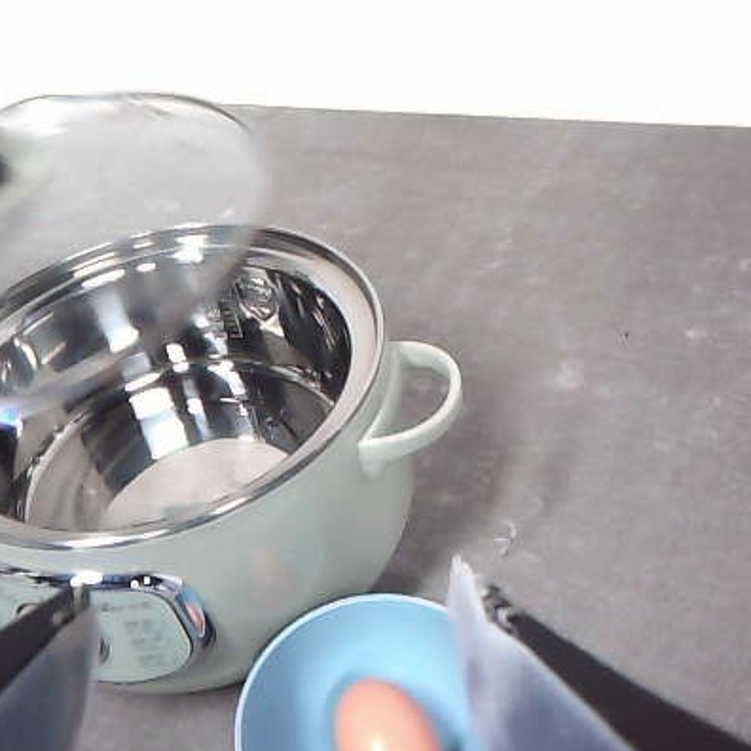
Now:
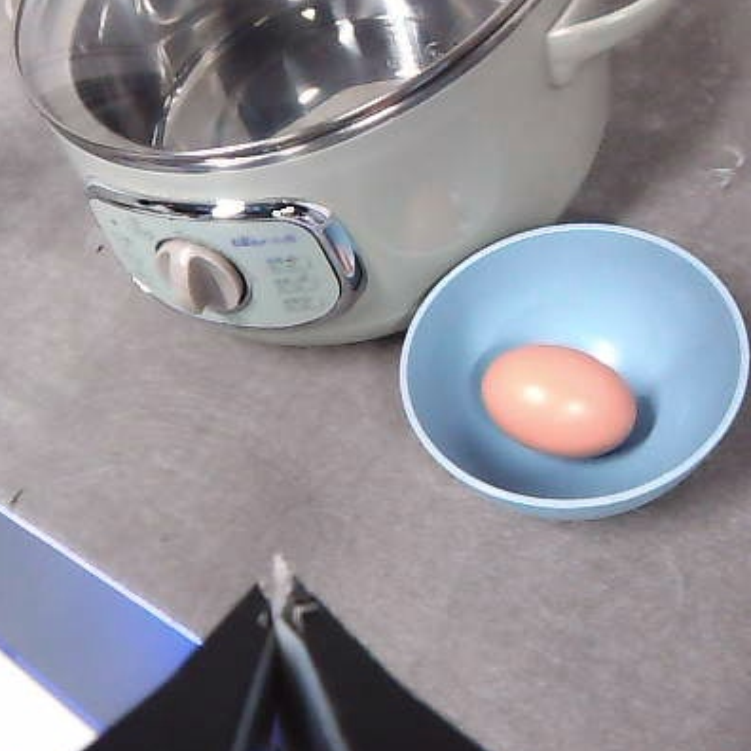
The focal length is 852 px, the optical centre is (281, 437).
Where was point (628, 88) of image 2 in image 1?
[423, 467]
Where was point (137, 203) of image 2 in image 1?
[0, 570]
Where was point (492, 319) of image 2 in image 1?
[324, 672]
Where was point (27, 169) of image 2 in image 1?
out of view
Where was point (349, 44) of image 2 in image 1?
[198, 414]
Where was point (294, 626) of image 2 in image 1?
on the gripper
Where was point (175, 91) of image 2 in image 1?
[39, 459]
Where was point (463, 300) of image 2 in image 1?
[299, 656]
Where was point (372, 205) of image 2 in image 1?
[218, 577]
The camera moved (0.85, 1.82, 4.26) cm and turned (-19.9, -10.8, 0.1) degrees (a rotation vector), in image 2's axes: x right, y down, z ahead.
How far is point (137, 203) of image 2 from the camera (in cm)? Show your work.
Same point in image 1: (0, 570)
Lens distortion: small
Without the rotation = (0, 570) rotated by (19.9, 10.8, -0.1) degrees = (170, 271)
Disparity in y = 271 - 203 = 68 px
Pixels from centre = 271 - 437 = -166 px
Depth = (focal length × move down - pixels from centre × move ahead) / disparity = (852 × 1.82 - (-166) × 4.26) / 68 = (1550.64 - (-707.16)) / 68 = 2257.8 / 68 = 33.2 cm
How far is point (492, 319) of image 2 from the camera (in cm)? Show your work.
Same point in image 1: (324, 672)
Lens distortion: small
Without the rotation = (324, 672) rotated by (19.9, 10.8, -0.1) degrees = (486, 371)
Disparity in y = 371 - 319 = 52 px
Pixels from centre = 371 - 437 = -66 px
Depth = (focal length × move down - pixels from centre × move ahead) / disparity = (852 × 1.82 - (-66) × 4.26) / 52 = (1550.64 - (-281.16)) / 52 = 1831.8 / 52 = 35.2 cm
